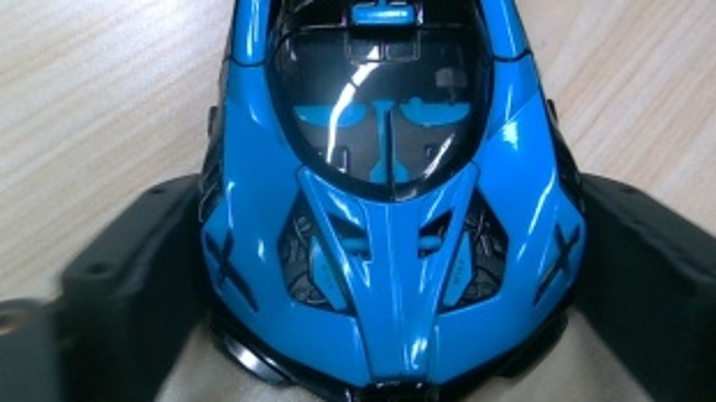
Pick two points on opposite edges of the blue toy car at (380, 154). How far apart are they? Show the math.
Physical span ≈ 6.0 cm
Endpoints: (206, 154), (569, 154)
Span in the image = 569 − 206 = 363 px
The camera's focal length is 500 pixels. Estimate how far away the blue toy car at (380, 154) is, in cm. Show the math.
Depth = focal length × physical span ÷ span in the image = 500 × 6.0 ÷ 363 = 8.3 cm
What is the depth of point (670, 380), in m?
0.064
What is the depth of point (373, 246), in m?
0.076
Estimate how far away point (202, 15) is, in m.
0.142
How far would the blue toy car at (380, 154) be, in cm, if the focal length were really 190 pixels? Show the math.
Depth = focal length × physical span ÷ span in the image = 190 × 6.0 ÷ 363 = 3.1 cm
